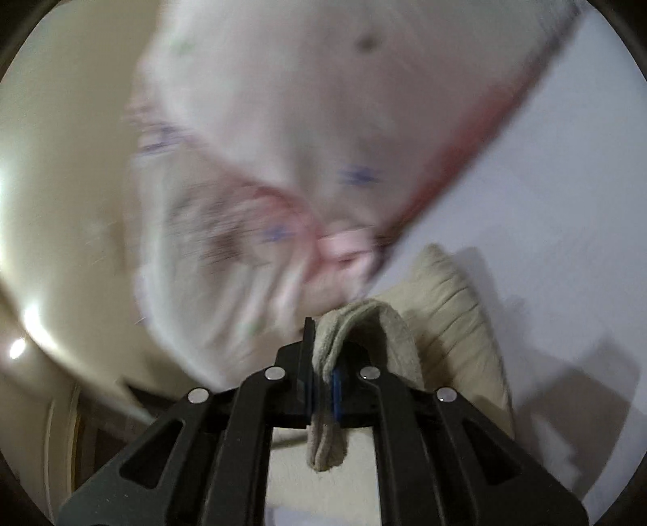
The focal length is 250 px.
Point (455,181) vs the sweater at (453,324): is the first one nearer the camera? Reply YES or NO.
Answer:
NO
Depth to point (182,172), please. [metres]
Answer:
0.251
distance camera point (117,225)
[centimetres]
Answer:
46.6
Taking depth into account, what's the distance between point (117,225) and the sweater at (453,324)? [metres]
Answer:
0.692
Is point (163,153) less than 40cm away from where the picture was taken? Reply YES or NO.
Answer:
YES
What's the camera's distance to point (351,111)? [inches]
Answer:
5.8
